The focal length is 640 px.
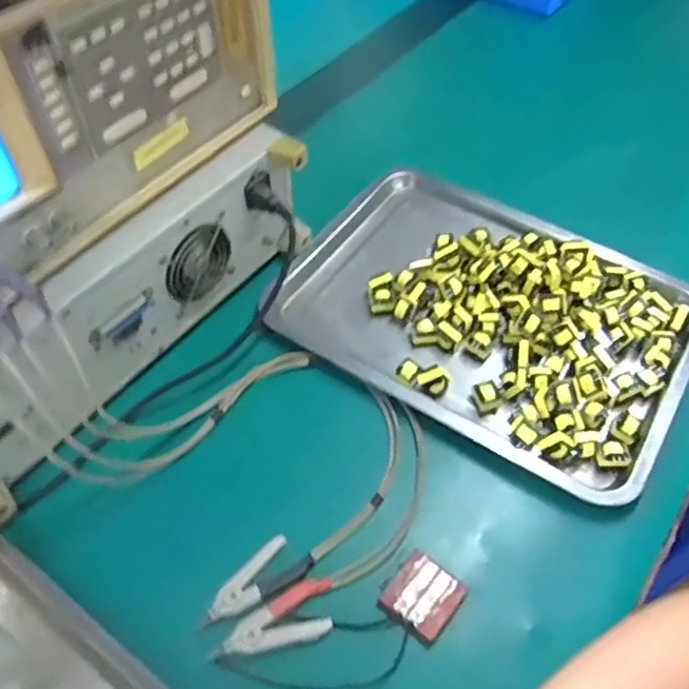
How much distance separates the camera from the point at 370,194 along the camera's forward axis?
2.377 ft

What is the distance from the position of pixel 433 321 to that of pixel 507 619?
271 mm

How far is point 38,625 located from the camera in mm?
460

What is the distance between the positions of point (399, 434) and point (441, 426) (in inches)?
1.49

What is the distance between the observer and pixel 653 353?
1.929 ft

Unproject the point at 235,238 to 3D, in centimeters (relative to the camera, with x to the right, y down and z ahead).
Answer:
(-10.3, -10.0, 60.5)

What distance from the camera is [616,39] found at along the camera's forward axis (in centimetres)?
112.9

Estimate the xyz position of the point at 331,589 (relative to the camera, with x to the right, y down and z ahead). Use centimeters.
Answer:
(-1.0, 18.0, 47.1)

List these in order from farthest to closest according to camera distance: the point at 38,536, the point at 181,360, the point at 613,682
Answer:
the point at 181,360
the point at 38,536
the point at 613,682

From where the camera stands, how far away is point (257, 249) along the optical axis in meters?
0.642

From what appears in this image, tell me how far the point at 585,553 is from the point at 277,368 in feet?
0.976

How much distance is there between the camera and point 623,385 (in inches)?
22.64

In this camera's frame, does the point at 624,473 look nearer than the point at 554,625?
No

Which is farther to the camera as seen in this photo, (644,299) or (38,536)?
(644,299)

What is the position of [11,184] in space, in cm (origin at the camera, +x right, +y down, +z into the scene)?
(-22.4, -10.7, 43.1)

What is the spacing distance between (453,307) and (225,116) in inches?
10.64

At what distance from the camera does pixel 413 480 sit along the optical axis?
53.0cm

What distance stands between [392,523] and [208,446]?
6.92 inches

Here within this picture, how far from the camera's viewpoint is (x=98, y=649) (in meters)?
0.435

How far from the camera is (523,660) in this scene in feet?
1.477

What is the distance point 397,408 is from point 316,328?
4.54 inches

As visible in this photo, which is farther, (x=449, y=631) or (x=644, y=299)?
(x=644, y=299)

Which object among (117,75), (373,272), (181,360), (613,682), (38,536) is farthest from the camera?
(373,272)
